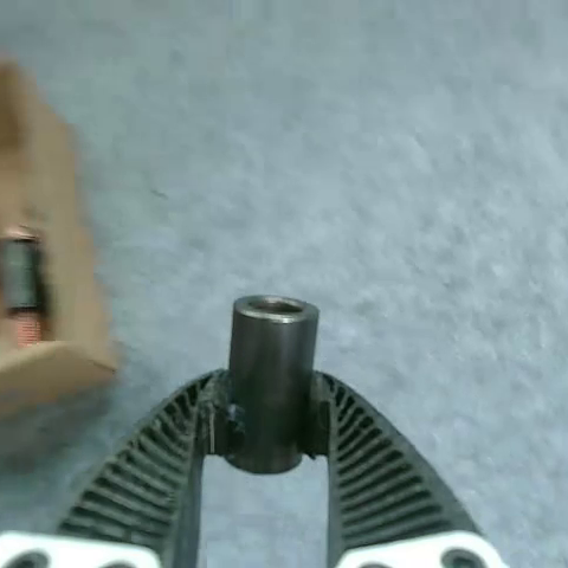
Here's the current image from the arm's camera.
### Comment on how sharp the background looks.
Blurry and soft.

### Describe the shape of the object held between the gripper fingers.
It is a cylinder with a round opening in its top end.

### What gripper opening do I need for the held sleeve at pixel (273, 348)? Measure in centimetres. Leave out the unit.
1.8

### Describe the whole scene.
Two black ribbed gripper fingers with white mounts hold a dark metal cylinder above a mottled blue-grey surface. At the left edge, partly out of view, is an open cardboard box with a dark and reddish object inside.

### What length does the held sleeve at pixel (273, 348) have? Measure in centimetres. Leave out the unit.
4.0

